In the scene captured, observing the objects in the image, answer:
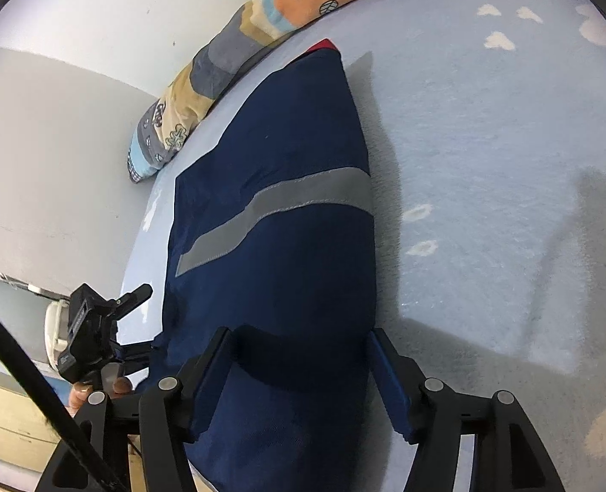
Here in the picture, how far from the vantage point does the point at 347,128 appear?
0.16 metres

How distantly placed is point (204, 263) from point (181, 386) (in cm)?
13.7

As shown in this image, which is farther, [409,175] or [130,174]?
[130,174]

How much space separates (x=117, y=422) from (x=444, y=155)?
19.1 centimetres

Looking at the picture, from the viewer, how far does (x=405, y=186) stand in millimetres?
144

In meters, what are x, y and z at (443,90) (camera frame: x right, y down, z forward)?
(0.098, -0.111, 0.141)

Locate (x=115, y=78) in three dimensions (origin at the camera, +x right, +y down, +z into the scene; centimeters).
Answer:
(-97.5, -90.9, 89.3)

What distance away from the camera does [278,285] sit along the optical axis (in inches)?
4.93

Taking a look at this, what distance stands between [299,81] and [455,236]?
0.523 feet

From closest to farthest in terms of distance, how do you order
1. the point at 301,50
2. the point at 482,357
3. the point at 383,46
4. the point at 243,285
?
1. the point at 482,357
2. the point at 243,285
3. the point at 383,46
4. the point at 301,50

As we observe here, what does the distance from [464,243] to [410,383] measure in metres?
0.07

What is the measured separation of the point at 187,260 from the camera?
0.717 feet

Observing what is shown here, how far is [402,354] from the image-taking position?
0.11 meters

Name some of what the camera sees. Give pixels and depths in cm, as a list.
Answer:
- pale blue bedsheet [495,149]: 10.6 cm
- dark navy garment [278,243]: 13.4 cm

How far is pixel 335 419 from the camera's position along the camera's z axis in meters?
0.10

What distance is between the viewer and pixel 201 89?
552mm

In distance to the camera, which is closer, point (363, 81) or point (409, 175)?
point (409, 175)

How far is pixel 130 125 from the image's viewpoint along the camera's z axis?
3.157ft
